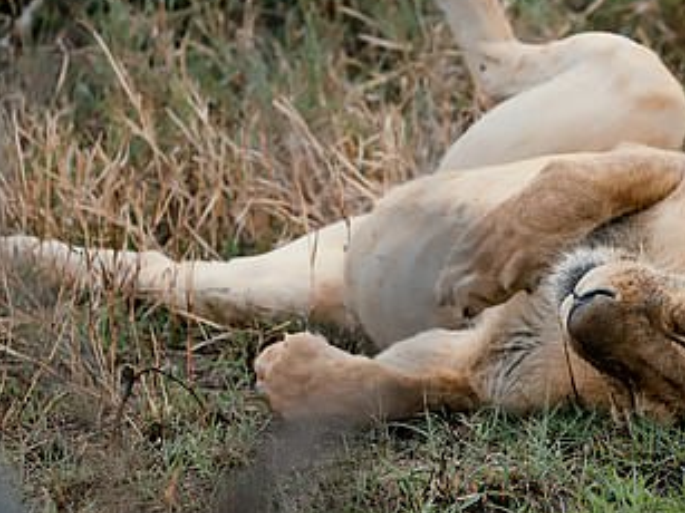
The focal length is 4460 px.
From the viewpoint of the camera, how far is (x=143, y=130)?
38.1 feet

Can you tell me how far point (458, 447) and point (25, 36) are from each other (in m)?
4.49

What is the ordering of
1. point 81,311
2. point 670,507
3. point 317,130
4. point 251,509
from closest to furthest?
1. point 251,509
2. point 670,507
3. point 81,311
4. point 317,130

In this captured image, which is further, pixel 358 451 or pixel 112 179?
pixel 112 179

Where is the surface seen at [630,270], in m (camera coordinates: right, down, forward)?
(0.53, 0.03, 8.18)

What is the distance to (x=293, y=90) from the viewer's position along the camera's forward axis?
12.6m

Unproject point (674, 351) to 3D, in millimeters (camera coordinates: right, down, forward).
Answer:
(624, 178, 8371)

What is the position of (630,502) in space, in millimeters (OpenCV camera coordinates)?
(527, 452, 8175)

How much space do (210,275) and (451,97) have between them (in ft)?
8.63

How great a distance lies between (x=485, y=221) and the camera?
9159 mm

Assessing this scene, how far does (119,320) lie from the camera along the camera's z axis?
32.6ft

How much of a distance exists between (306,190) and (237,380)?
1.87 m

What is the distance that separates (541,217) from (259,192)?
2.43 meters

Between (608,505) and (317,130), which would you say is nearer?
(608,505)

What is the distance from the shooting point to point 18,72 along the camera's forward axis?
1243cm

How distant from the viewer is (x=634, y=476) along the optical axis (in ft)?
27.4

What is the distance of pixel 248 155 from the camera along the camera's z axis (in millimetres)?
11518

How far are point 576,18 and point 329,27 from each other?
75 cm

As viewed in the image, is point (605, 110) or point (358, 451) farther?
point (605, 110)

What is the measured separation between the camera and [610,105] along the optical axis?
1017 centimetres

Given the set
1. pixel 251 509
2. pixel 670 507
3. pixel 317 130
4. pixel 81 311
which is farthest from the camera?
pixel 317 130

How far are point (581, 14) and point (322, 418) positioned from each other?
5.28 meters

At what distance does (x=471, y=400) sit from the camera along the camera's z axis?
9072 mm
